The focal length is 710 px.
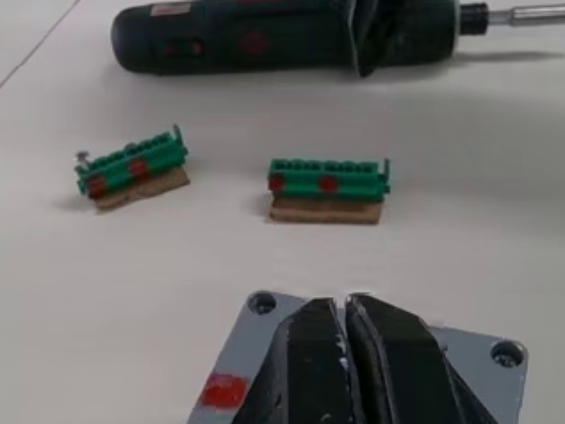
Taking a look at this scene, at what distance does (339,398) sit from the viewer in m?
0.07

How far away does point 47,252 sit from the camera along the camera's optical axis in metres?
0.29

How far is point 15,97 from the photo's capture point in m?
0.39

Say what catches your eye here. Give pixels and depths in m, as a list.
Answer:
- lid (487, 378): 0.165 m

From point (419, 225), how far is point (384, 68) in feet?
0.38

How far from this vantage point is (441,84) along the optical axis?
0.35m

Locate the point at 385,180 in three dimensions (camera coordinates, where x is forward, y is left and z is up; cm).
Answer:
(28.6, -4.2, 1.2)

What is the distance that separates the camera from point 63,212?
1.013 feet

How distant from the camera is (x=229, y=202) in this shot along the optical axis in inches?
11.94

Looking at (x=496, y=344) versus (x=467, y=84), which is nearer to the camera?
(x=496, y=344)

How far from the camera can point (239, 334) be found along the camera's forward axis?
0.18 m

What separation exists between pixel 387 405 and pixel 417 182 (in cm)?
24.0

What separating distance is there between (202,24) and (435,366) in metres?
0.30

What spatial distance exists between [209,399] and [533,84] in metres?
0.25

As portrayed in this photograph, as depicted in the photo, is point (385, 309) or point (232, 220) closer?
point (385, 309)

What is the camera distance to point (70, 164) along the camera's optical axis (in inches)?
13.18

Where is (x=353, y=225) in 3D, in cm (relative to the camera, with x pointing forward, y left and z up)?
(28.6, -2.9, -0.6)

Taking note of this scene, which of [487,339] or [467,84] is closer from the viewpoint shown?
[487,339]
